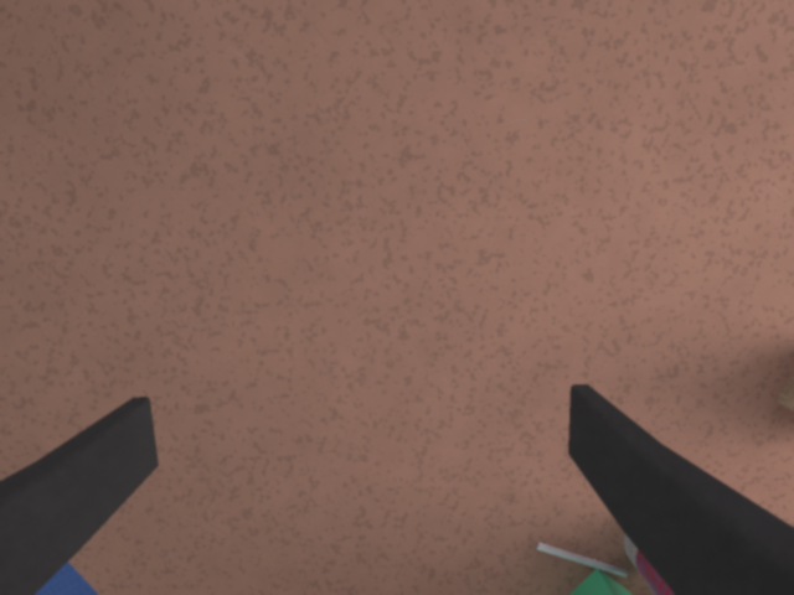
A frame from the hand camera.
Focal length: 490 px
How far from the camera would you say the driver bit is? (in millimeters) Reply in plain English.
298 mm or so.

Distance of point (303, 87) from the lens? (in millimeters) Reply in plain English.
239 mm or so.

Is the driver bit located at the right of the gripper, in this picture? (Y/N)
Y

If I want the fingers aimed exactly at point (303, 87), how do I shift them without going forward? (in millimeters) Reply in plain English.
Correction is 37 mm to the left and 110 mm up.

